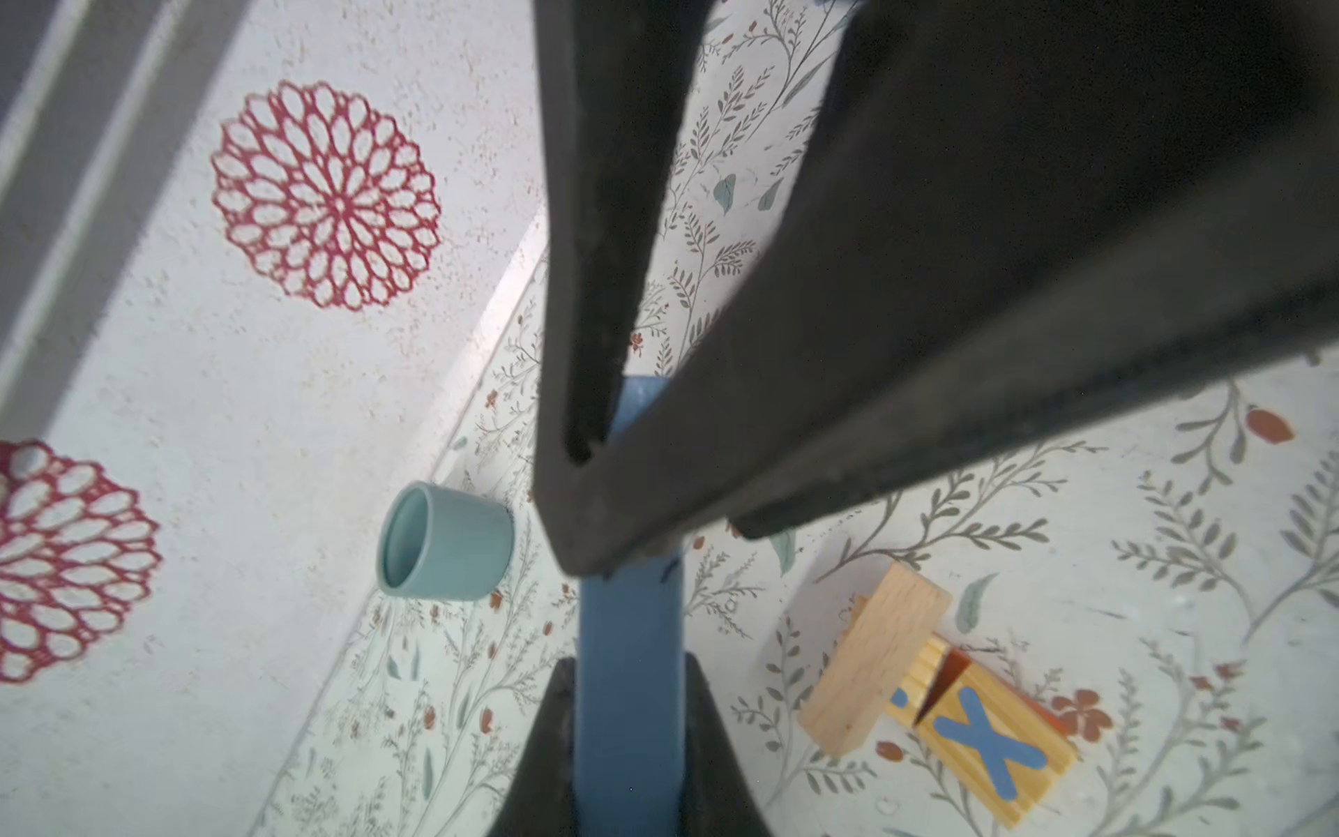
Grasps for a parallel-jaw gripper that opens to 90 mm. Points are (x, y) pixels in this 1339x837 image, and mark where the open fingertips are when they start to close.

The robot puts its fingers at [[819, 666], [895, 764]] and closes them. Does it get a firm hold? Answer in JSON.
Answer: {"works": true}

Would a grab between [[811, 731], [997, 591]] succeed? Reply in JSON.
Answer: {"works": false, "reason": "blocked"}

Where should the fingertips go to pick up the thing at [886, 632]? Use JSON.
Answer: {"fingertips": [[799, 631], [989, 735]]}

